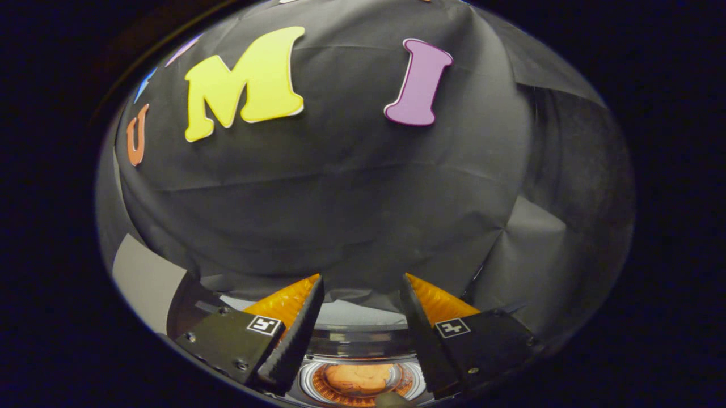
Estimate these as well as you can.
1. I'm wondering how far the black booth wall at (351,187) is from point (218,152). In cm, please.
39.2 cm.
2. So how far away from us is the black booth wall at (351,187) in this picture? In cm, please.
47.5 cm.
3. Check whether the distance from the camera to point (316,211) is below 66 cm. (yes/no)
Yes.
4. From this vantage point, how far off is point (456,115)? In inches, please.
14.2 in.
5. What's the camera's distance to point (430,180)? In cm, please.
47.4 cm.
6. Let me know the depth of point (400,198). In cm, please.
51.4 cm.
